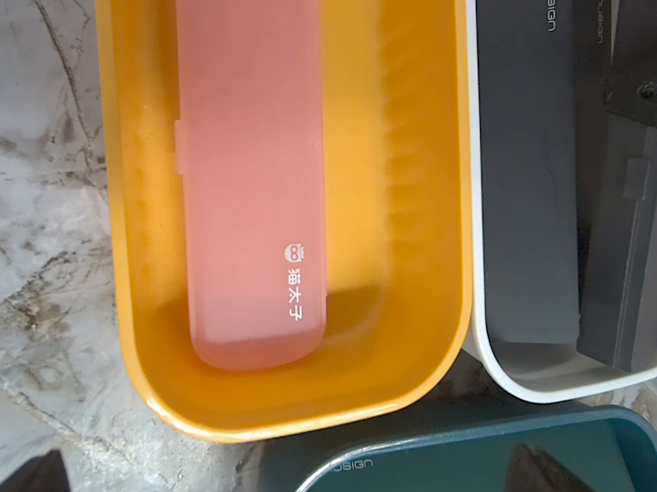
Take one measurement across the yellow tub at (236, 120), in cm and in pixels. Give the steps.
Physical span ≈ 16.2 cm
Edges: (105, 130), (466, 105)
Span in the image = √((466 − 105)² + (130 − 105)²) = 362 px
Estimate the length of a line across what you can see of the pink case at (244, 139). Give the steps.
Physical span ≈ 7.5 cm
Edges: (175, 141), (321, 137)
Span in the image = √((321 − 175)² + (141 − 137)²) = 146 px
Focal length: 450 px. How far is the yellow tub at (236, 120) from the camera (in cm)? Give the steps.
Distance from the camera = focal length × physical span / span in the image = 450 × 16.2 / 362 = 20.1 cm
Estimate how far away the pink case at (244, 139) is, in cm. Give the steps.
Distance from the camera = focal length × physical span / span in the image = 450 × 7.5 / 146 = 23.1 cm
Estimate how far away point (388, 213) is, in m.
0.274
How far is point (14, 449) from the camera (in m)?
0.229
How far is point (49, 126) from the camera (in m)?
0.227
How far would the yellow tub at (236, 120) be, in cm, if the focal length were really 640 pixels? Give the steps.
Distance from the camera = focal length × physical span / span in the image = 640 × 16.2 / 362 = 28.6 cm
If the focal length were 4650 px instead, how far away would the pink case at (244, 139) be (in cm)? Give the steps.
Distance from the camera = focal length × physical span / span in the image = 4650 × 7.5 / 146 = 238.9 cm
